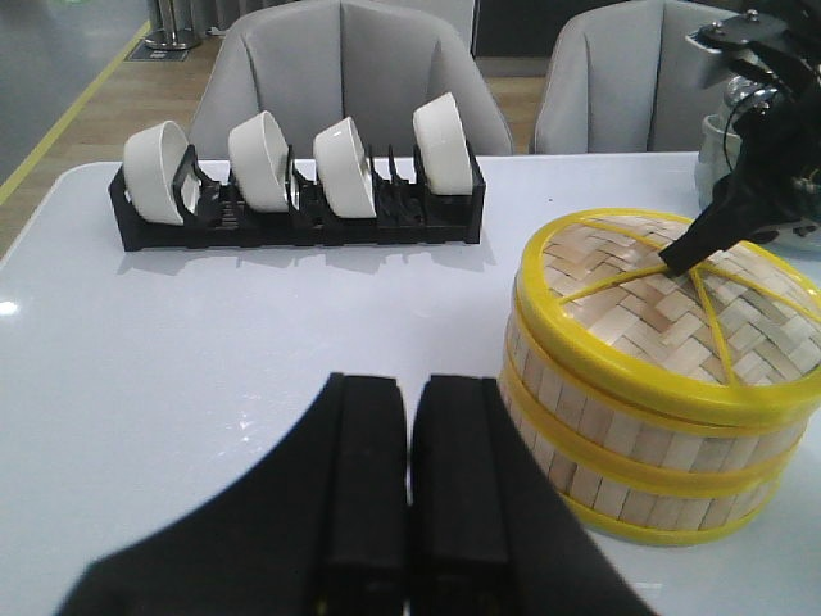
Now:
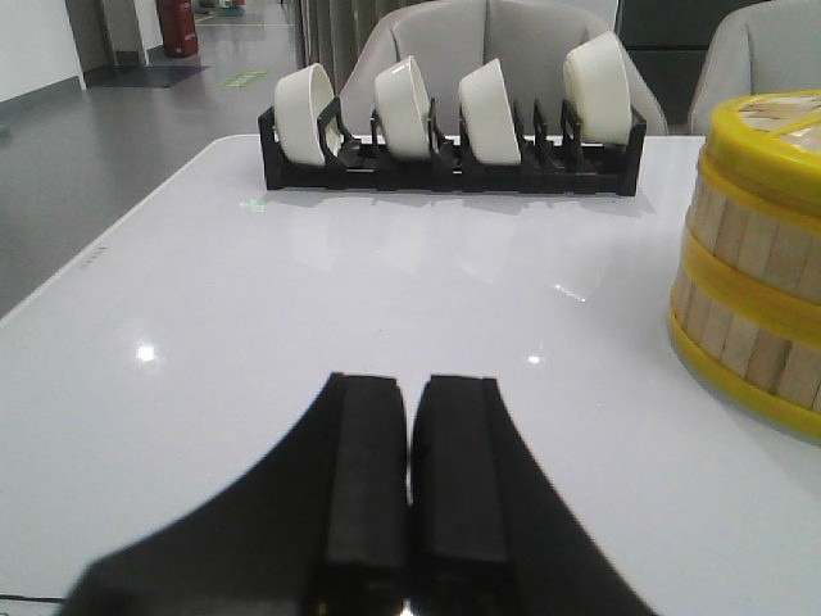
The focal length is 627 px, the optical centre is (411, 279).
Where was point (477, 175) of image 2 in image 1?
[337, 229]
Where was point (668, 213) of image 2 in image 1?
[507, 264]
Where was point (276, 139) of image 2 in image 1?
[129, 200]
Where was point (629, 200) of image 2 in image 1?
[474, 249]
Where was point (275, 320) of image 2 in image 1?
[146, 437]
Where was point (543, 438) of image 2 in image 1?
hidden
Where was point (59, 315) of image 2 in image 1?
out of view
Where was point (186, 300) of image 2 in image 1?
[54, 420]
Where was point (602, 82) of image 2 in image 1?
[445, 149]
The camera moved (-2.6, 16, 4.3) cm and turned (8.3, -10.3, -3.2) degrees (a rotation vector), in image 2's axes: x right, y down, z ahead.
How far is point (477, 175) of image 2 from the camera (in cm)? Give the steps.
In image 1: (337, 229)
Lens distortion: small
Corrected for the turn = (337, 229) rotated by (-8.3, 10.3, 3.2) degrees = (451, 319)
Disparity in y = 319 - 175 = 144 px
Pixels from centre = 319 - 279 = 40 px
Depth = (focal length * move down - pixels from centre * move ahead) / disparity = (627 * 16 - 40 * 4.3) / 144 = (10032 - 172) / 144 = 9860 / 144 = 68.5 cm
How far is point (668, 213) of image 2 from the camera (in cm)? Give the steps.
In image 1: (507, 264)
Lens distortion: small
Corrected for the turn = (507, 264) rotated by (-8.3, 10.3, 3.2) degrees = (626, 366)
Disparity in y = 366 - 213 = 153 px
Pixels from centre = 366 - 279 = 87 px
Depth = (focal length * move down - pixels from centre * move ahead) / disparity = (627 * 16 - 87 * 4.3) / 153 = (10032 - 374.1) / 153 = 9657.9 / 153 = 63.1 cm
